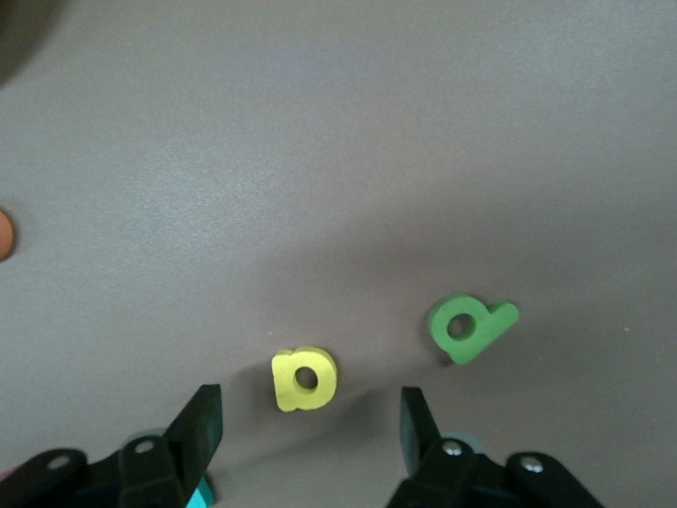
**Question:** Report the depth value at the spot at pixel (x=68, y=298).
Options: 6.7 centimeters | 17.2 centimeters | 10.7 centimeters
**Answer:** 17.2 centimeters

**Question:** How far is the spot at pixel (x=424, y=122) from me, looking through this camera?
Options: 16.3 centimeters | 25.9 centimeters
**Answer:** 16.3 centimeters

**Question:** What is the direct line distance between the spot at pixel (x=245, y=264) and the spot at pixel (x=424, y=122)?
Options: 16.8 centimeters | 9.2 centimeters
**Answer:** 9.2 centimeters

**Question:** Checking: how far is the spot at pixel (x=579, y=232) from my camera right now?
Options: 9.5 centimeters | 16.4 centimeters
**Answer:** 16.4 centimeters

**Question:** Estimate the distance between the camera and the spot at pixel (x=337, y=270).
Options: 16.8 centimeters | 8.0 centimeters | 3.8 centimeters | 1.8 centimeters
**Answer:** 16.8 centimeters

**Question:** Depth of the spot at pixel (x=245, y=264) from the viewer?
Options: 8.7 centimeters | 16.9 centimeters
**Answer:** 16.9 centimeters

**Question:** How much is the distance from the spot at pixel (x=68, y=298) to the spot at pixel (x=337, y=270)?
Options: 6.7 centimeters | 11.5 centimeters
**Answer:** 11.5 centimeters

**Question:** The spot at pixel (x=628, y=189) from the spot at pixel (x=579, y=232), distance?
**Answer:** 2.5 centimeters

